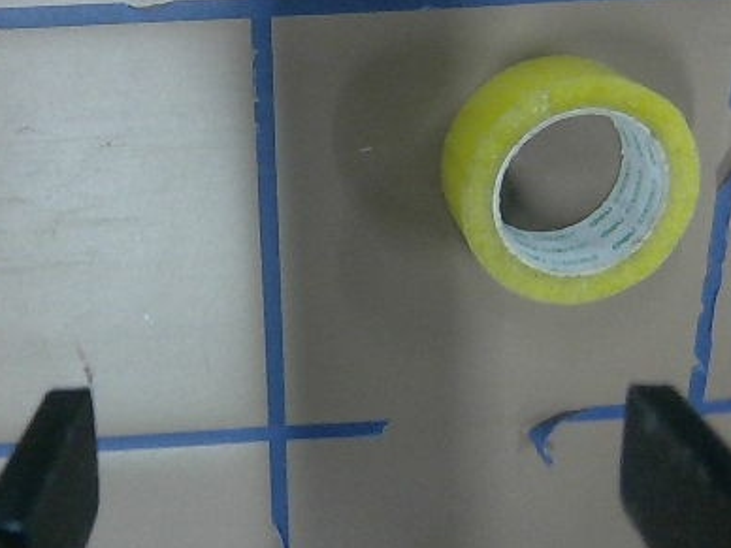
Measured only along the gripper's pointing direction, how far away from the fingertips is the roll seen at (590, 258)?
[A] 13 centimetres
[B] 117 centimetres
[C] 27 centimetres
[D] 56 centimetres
C
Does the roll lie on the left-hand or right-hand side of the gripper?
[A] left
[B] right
B
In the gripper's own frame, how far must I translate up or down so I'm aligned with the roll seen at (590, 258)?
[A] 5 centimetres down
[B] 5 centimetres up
A
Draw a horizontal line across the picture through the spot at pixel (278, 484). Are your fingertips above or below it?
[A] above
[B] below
A
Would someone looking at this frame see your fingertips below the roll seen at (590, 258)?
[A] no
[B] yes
B
